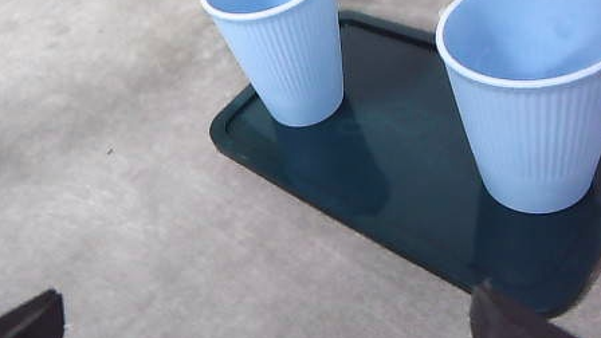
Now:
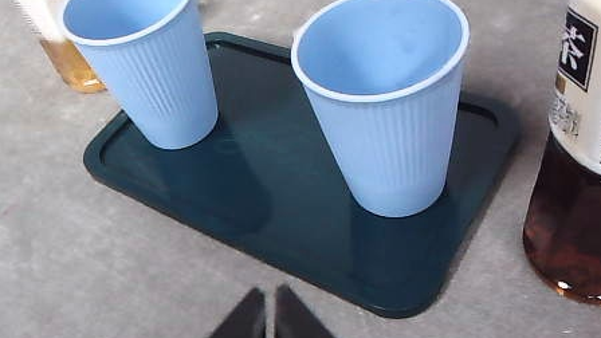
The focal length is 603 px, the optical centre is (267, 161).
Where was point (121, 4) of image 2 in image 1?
out of view
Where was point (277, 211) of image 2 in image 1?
[401, 196]
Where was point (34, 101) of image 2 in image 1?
[165, 72]
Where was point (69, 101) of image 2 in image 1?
[198, 73]
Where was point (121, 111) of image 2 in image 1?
[248, 86]
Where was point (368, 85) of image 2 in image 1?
[517, 70]
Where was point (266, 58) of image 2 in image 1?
[396, 39]
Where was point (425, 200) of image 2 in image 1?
[569, 198]
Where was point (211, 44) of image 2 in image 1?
[341, 23]
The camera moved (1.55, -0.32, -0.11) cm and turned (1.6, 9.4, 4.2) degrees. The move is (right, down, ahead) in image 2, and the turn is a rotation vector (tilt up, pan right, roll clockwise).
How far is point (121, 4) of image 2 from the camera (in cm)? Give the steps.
Match in image 1: out of view, so can't triangulate
Depth by eye ≈ 39.9 cm
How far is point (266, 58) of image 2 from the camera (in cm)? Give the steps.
Match in image 1: (396, 39)
Lens distortion: small
Without the rotation = (396, 39) rotated by (-1.6, -9.4, -4.2) degrees = (286, 53)
Parallax in x = 286 - 266 = 20 px
Pixels from centre = 286 - 267 = 19 px
Depth = (focal length × move right - pixels from centre × move ahead) / parallax = (603 × 1.55 - 19 × (-0.11)) / 20 = (934.65 - (-2.09)) / 20 = 936.74 / 20 = 46.8 cm
